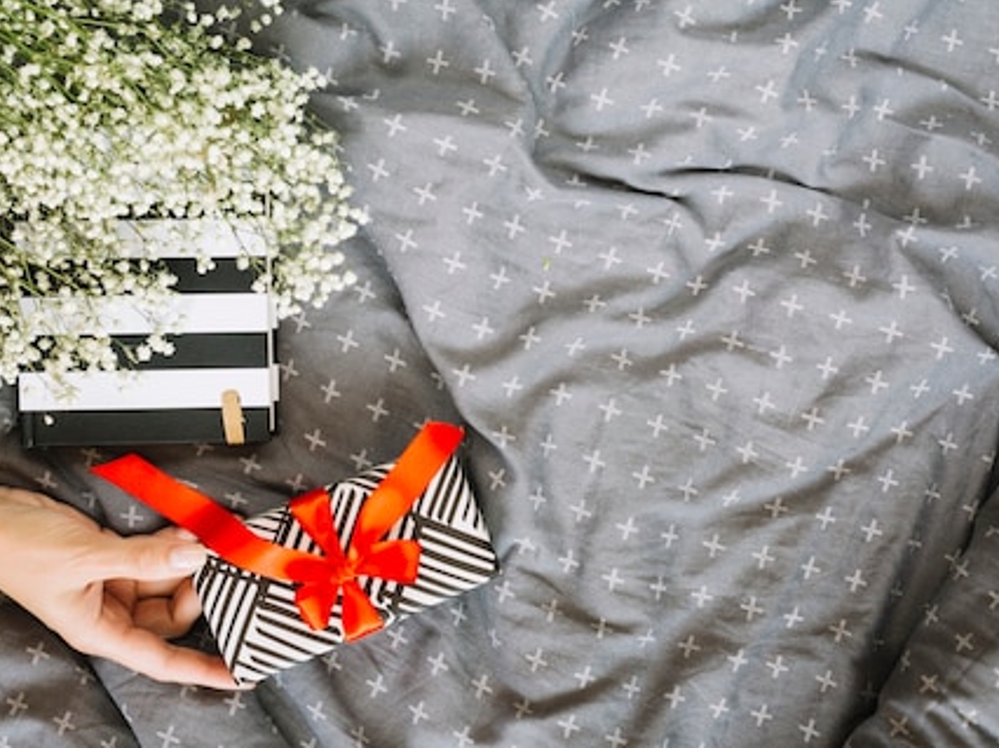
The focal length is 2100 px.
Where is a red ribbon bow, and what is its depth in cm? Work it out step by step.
Pixel: (317, 526)
Edges: (92, 470), (420, 549)
Apparent span = √((420 - 92)² + (549 - 470)²) = 337 px
Physical span ≈ 18.3 cm
Distance = focal length × physical span / apparent span = 2100 × 18.3 / 337 = 114.0 cm
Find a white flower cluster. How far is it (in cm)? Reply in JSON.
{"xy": [94, 106], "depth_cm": 107.6}
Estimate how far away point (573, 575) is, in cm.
116.7
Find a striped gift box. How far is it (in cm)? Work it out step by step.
Pixel: (275, 610)
Edges: (212, 631), (481, 517)
Apparent span = √((481 - 212)² + (631 - 517)²) = 292 px
Physical span ≈ 16.0 cm
Distance = focal length × physical span / apparent span = 2100 × 16.0 / 292 = 115.1 cm
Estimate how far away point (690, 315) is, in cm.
117.6
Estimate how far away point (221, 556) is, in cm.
114.1
